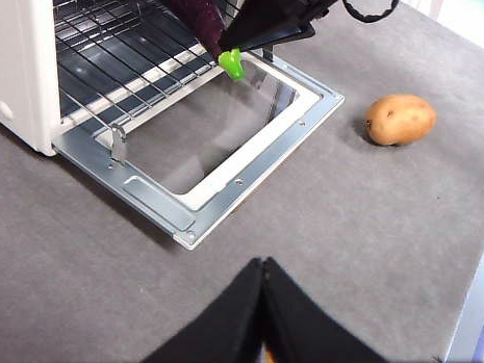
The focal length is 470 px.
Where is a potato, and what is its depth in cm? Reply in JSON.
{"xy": [398, 120], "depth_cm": 56.9}
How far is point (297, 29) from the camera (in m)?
0.435
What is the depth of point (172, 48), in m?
0.572
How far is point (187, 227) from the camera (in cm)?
39.3
